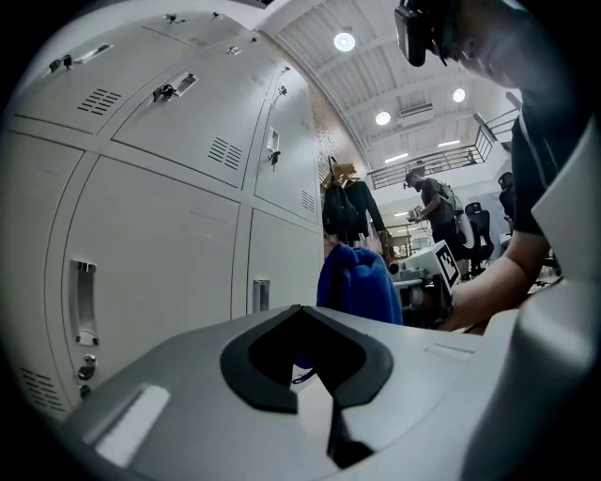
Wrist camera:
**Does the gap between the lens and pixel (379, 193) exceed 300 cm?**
Yes

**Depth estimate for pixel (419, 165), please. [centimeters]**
311.9

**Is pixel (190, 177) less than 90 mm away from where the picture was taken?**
No

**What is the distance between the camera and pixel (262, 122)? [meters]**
0.352

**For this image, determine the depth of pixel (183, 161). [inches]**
7.2

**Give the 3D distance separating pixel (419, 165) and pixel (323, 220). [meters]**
4.278

